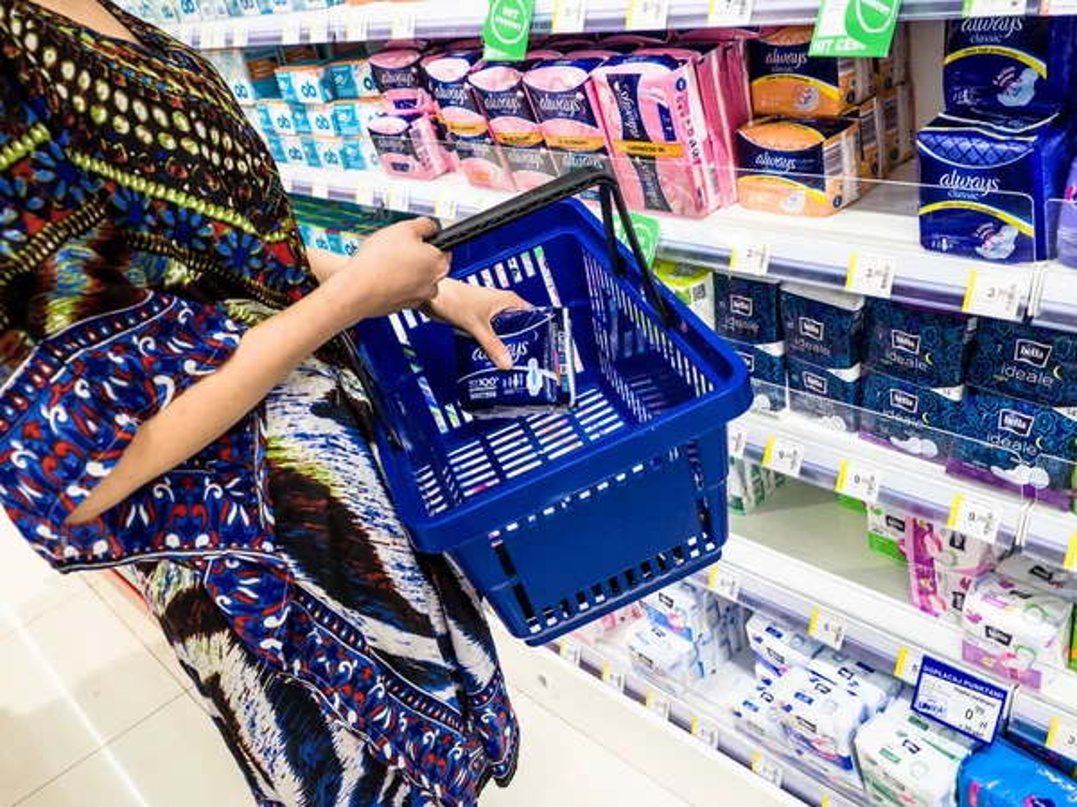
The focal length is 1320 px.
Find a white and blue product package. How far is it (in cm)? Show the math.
Location: (991, 183)
Endpoints: (979, 257), (1002, 112)
Size in the image = sqrt((1002 - 979)**2 + (257 - 112)**2) = 147 px
Actual size ~ 14.3 cm
Depth = focal length * actual size / size in the image = 1320 * 14.3 / 147 = 128.4 cm
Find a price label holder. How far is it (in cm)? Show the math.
Location: (961, 700)
Endpoints: (919, 678), (1000, 721)
Size in the image = sqrt((1000 - 919)**2 + (721 - 678)**2) = 92 px
Actual size ~ 10.3 cm
Depth = focal length * actual size / size in the image = 1320 * 10.3 / 92 = 147.8 cm
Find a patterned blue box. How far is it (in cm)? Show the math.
Location: (918, 343)
Endpoints: (866, 329), (968, 357)
Size in the image = sqrt((968 - 866)**2 + (357 - 329)**2) = 106 px
Actual size ~ 11.6 cm
Depth = focal length * actual size / size in the image = 1320 * 11.6 / 106 = 144.5 cm
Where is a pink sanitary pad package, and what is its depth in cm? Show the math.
Location: (659, 133)
Endpoints: (632, 56), (686, 216)
Size in the image = sqrt((686 - 632)**2 + (216 - 56)**2) = 169 px
Actual size ~ 19.6 cm
Depth = focal length * actual size / size in the image = 1320 * 19.6 / 169 = 153.1 cm
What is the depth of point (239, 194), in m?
1.122
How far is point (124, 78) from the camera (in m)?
1.060
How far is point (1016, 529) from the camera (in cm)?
136.5
